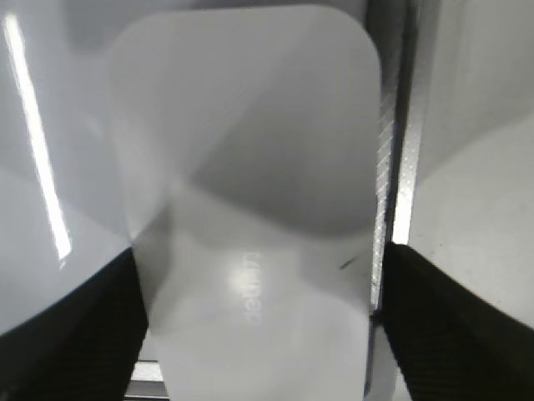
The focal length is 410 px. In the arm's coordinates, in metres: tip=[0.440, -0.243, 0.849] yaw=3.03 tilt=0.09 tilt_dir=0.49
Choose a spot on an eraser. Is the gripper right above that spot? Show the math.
Eraser: at (250, 209)
Going straight down, the gripper lands at: (265, 271)
Gap right in the picture ≈ -0.004 m
Gap up in the picture ≈ 0.026 m
Picture right, in the arm's axes = (cos(yaw), sin(yaw)) = (cos(3.03), sin(3.03)) = (-0.994, 0.111)
Picture up, in the arm's axes = (-sin(yaw), cos(yaw)) = (-0.111, -0.994)
Move = gap right × picture right + gap up × picture up = -0.004 × (-0.994, 0.111) + 0.026 × (-0.111, -0.994) = (0.001, -0.026) m
New position = tip + move = (0.440, -0.243) + (0.001, -0.026) = (0.441, -0.269) m
Distance to move = √(0.001² + (-0.026)²) = 0.026 m
Lined up (within 0.02 m)? 0.026 ≥ 0.02, so no
